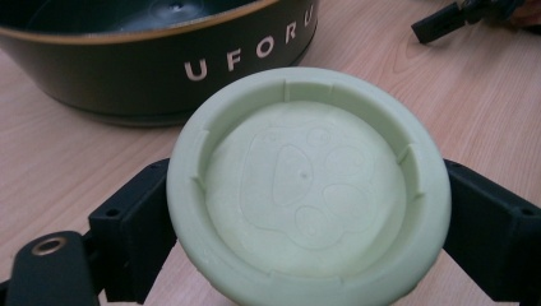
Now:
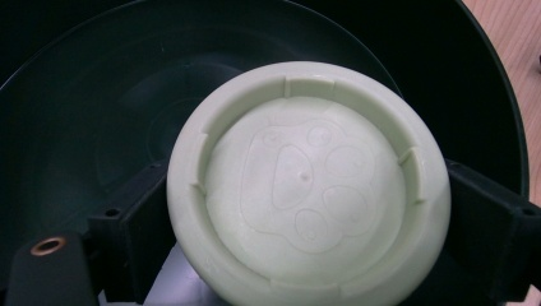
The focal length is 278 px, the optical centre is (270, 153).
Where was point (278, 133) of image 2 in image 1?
moved
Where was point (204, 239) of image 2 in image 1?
moved
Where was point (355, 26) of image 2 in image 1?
out of view
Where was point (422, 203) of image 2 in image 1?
moved
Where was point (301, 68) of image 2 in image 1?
moved
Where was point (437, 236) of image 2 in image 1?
moved
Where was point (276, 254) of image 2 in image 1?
moved
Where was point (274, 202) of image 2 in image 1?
moved
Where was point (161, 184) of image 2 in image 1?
on the gripper
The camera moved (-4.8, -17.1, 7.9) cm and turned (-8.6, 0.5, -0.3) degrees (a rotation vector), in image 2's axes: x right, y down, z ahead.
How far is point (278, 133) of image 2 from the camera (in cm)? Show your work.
Same point in image 1: it moved, so can't triangulate
Estimated depth: about 8.7 cm
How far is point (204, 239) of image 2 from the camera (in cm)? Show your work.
Same point in image 1: it moved, so can't triangulate
Estimated depth: about 6.7 cm
